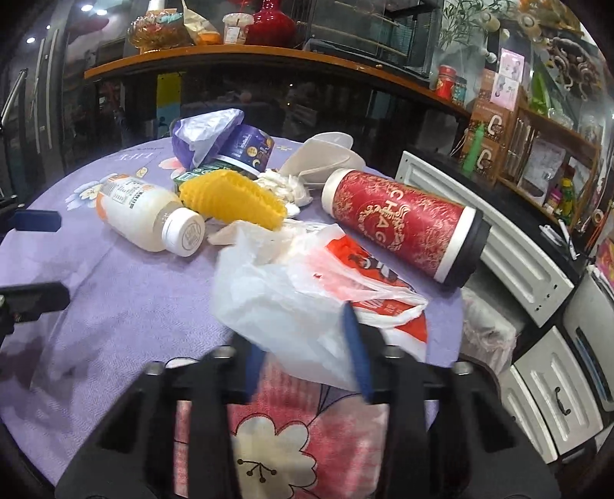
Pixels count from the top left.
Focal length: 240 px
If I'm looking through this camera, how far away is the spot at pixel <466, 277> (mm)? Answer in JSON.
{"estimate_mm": 178}
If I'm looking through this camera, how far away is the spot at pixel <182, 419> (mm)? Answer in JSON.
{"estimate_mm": 91}
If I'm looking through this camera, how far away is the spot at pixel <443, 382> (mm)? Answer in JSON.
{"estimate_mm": 62}
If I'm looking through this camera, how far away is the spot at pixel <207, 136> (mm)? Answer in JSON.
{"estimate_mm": 225}
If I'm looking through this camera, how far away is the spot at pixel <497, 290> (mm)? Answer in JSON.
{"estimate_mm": 595}
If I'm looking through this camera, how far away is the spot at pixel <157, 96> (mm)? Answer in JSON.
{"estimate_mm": 886}
